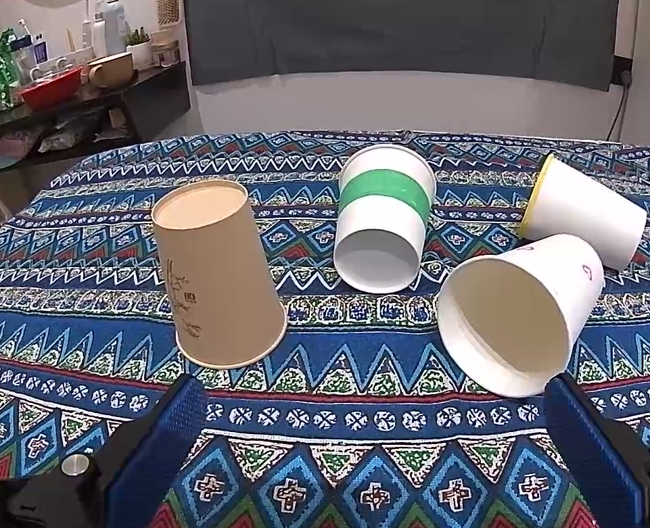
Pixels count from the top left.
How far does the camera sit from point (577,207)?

It's about 26 centimeters away.

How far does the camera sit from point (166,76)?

It's about 88 centimeters away.

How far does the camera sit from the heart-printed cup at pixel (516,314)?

It's about 19 centimeters away.

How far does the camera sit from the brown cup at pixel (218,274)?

It's about 20 centimeters away.

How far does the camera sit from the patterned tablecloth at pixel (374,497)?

It's about 16 centimeters away.

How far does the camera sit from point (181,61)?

It's about 95 centimeters away.

